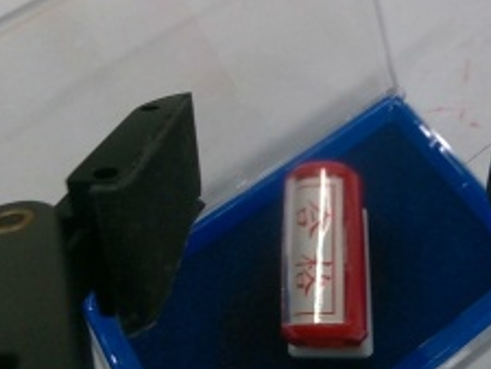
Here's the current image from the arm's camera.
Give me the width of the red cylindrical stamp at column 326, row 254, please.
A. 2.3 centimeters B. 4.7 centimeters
A. 2.3 centimeters
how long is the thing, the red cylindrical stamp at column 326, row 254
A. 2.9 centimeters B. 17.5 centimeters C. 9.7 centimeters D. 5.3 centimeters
D. 5.3 centimeters
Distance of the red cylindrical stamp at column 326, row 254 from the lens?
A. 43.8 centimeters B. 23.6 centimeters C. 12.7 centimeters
C. 12.7 centimeters
